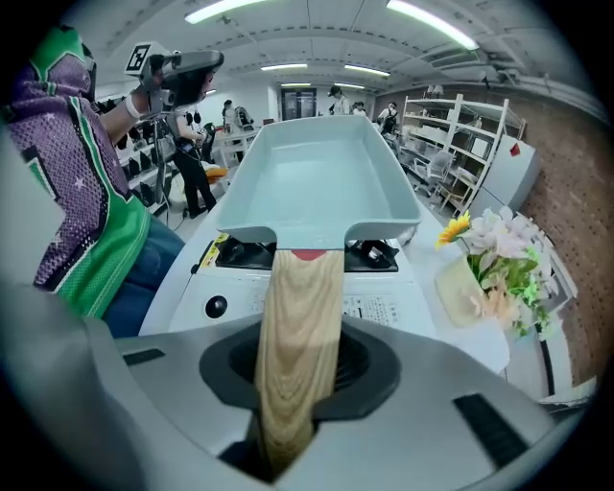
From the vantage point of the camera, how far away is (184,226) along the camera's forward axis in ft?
5.361

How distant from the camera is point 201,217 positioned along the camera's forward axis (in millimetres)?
1753

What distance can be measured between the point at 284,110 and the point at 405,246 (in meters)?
8.871

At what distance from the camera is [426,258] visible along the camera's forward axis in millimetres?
271

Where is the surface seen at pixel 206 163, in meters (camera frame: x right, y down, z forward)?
(-1.501, -1.216, 1.851)

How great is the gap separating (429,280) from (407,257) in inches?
2.62

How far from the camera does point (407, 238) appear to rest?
275 mm

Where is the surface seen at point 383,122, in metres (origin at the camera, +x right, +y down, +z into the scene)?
(2.234, -3.364, 3.095)

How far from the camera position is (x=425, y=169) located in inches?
79.46

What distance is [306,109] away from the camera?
5.854 meters

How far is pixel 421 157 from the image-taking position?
257.2 cm

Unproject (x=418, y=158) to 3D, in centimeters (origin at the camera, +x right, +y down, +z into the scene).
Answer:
(275.2, -199.2, 266.1)

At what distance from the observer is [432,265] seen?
10.12 inches

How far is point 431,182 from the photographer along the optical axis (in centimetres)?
232.4
